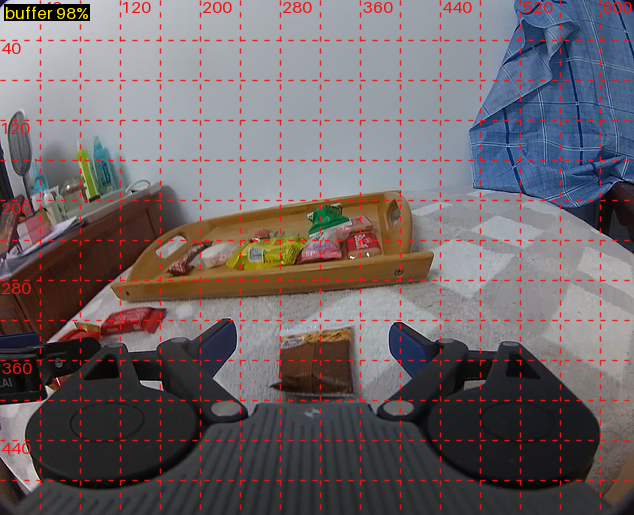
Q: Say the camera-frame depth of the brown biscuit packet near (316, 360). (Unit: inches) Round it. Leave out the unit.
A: 7
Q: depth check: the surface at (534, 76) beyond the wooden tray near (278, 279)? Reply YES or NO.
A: YES
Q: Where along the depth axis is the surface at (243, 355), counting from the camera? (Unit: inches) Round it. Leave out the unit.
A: 9
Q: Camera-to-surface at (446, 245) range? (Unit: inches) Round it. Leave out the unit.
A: 12
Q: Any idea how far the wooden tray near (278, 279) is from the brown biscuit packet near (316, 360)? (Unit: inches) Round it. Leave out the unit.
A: 4
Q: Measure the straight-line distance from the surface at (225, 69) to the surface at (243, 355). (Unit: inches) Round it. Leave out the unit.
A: 27
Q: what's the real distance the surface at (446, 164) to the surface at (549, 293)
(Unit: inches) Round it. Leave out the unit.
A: 21
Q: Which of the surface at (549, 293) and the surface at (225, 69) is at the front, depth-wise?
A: surface at (549, 293)
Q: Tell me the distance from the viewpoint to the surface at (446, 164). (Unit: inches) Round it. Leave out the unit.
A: 26
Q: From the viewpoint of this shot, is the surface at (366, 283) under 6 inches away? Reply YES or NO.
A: NO
